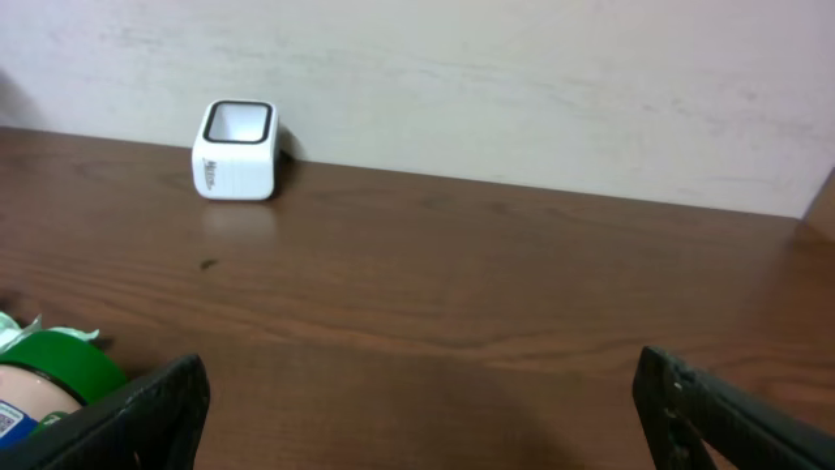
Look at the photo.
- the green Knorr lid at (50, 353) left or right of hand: left
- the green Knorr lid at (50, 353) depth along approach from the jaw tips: 9.5 cm
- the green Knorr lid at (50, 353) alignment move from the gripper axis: left 18.5 cm / down 7.3 cm
